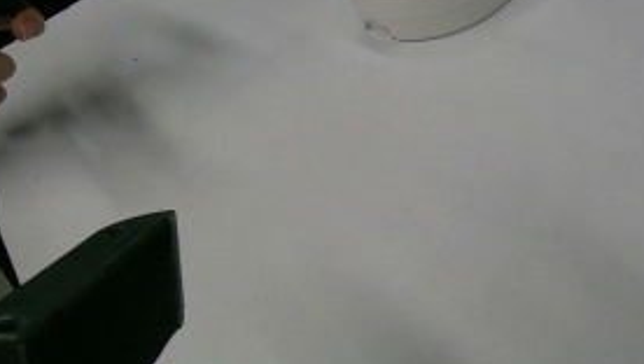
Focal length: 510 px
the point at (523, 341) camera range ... 15.6 centimeters
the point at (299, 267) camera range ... 21.2 centimeters
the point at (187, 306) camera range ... 22.2 centimeters
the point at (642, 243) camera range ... 16.0 centimeters
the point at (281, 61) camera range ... 32.3 centimeters
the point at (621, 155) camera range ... 18.4 centimeters
